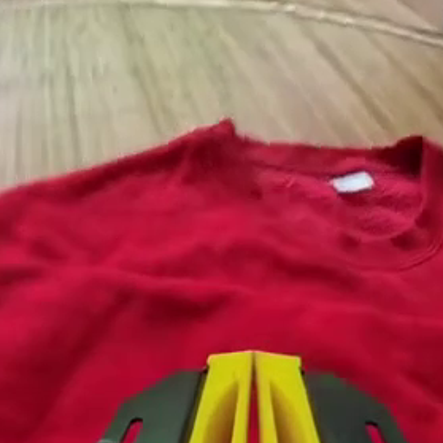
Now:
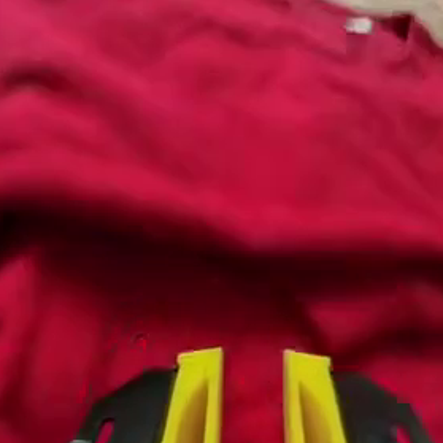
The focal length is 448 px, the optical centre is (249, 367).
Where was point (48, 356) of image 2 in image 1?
out of view
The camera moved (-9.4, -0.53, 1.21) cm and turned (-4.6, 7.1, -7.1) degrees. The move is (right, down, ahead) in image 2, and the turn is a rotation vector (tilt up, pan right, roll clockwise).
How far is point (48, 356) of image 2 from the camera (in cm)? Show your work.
Match in image 1: out of view, so can't triangulate
Depth by eye ≈ 15.5 cm
